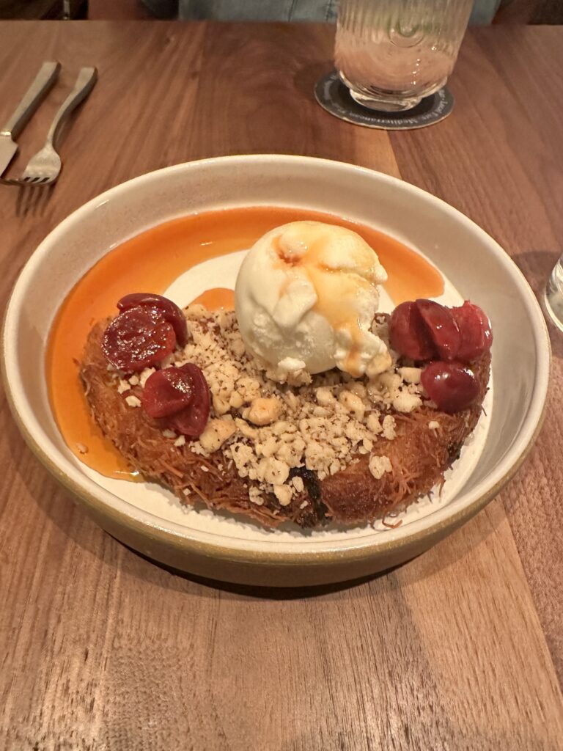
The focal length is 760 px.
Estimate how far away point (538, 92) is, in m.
0.52
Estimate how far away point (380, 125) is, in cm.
47.6
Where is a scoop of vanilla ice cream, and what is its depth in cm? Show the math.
Location: (311, 301)
Opposite edges: (270, 232), (356, 376)
Span in the image = sqrt((356 - 270)^2 + (376 - 232)^2) = 168 px
Actual span: about 6.4 cm
Depth = focal length * actual span / span in the image = 760 * 6.4 / 168 = 29.0 cm
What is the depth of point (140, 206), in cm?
36.9
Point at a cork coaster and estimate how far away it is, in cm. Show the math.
Location: (374, 117)
Opposite edges: (316, 99), (446, 116)
Span in the image = sqrt((446 - 316)^2 + (116 - 99)^2) = 131 px
Actual span: about 8.5 cm
Depth = focal length * actual span / span in the image = 760 * 8.5 / 131 = 49.3 cm
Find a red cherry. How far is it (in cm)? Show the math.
Location: (195, 408)
Opposite edges: (188, 436), (196, 366)
Span in the image = sqrt((196 - 188)^2 + (436 - 366)^2) = 70 px
Actual span: about 2.7 cm
Depth = focal length * actual span / span in the image = 760 * 2.7 / 70 = 29.3 cm
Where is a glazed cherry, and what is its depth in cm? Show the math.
Location: (178, 399)
Opposite edges: (156, 371), (204, 430)
Span in the image = sqrt((204 - 156)^2 + (430 - 371)^2) = 76 px
Actual span: about 2.8 cm
Depth = focal length * actual span / span in the image = 760 * 2.8 / 76 = 28.0 cm
